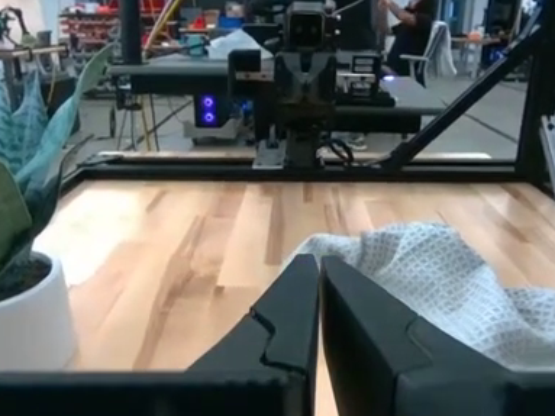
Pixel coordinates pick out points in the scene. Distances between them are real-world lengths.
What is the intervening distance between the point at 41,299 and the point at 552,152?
2.365 feet

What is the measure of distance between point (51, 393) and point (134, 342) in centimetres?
41.8

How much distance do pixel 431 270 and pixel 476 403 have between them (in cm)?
46.3

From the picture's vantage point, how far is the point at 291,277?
0.091m

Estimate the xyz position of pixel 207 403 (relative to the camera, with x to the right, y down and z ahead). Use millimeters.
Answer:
(-5, 15, 36)

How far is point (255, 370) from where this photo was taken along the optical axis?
5.9 centimetres

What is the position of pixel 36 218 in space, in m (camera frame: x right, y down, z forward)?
(-0.172, 0.007, 0.333)

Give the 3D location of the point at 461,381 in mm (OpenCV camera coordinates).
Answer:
(17, 16, 43)

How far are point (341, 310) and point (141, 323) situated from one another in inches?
15.83

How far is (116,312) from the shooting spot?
46.5 cm

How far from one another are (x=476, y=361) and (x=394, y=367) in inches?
0.43

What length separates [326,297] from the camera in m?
0.089

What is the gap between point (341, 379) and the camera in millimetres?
85

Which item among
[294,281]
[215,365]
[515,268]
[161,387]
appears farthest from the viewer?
[515,268]

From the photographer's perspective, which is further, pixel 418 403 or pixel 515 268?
pixel 515 268

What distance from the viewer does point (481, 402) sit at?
3.9 centimetres

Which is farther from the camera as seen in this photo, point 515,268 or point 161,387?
point 515,268

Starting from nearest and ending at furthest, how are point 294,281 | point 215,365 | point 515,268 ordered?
point 215,365 < point 294,281 < point 515,268

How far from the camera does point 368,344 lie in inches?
2.66

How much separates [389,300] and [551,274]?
527mm

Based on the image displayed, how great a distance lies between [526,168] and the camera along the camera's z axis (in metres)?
0.764

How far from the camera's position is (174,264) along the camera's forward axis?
0.548 meters
